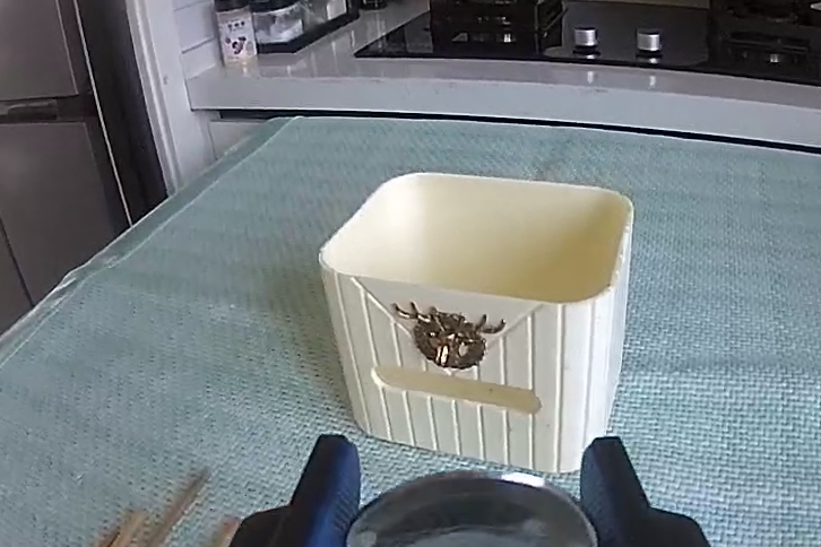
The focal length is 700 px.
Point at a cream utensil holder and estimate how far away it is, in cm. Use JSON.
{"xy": [480, 298], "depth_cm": 34.1}
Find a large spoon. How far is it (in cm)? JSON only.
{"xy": [467, 544], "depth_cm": 10.1}
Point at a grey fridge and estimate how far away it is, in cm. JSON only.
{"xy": [2, 44], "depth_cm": 99.8}
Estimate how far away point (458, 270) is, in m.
0.469
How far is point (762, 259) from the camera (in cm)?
57.7
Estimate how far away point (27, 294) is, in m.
1.367
